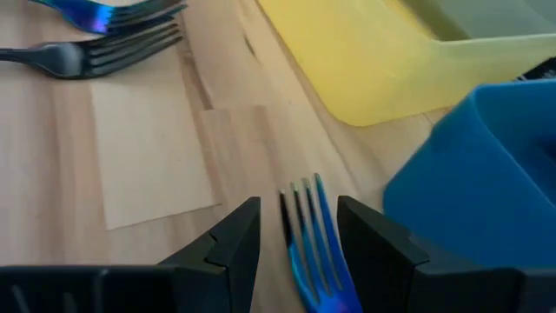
1. Find the depth of the blue fork at (x=305, y=234). Use millimetres.
Depth: 123 millimeters.
